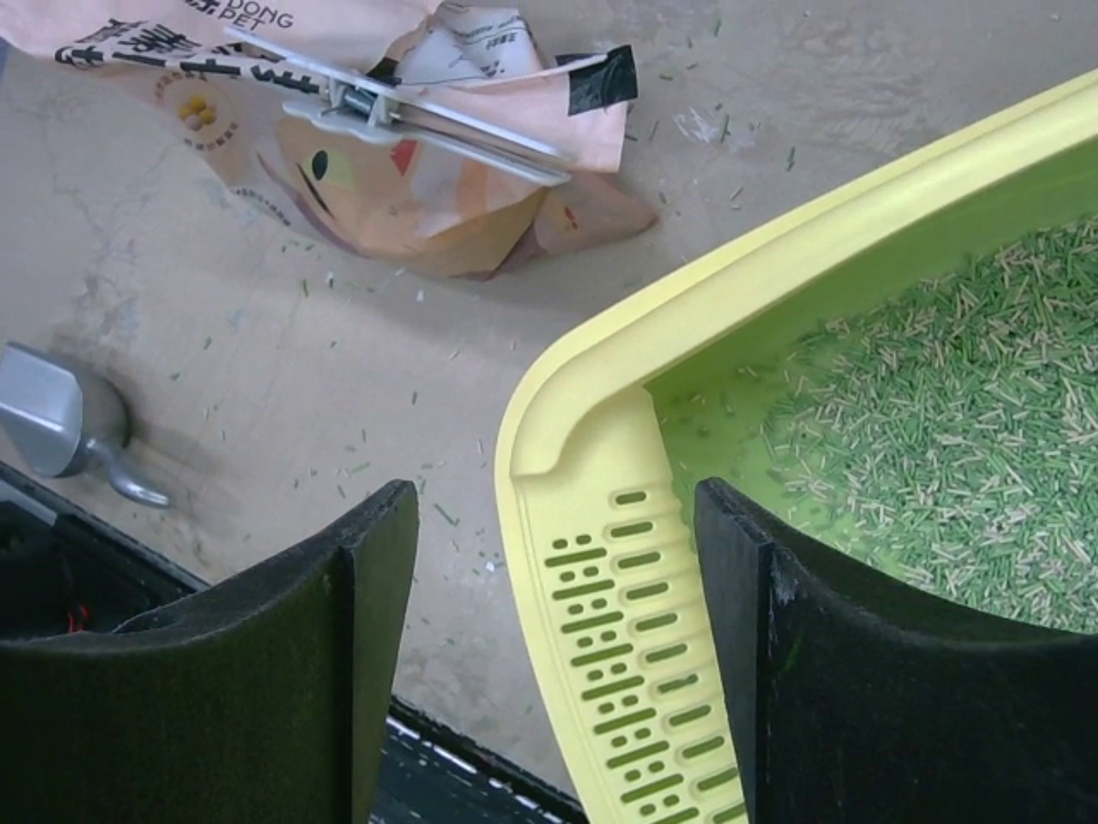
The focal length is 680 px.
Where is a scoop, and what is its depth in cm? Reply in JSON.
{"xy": [62, 416], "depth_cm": 45.7}
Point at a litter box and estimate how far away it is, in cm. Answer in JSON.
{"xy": [592, 514], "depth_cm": 26.3}
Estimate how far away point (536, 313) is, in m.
0.375
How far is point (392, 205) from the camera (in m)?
0.289
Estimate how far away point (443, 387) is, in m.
0.396
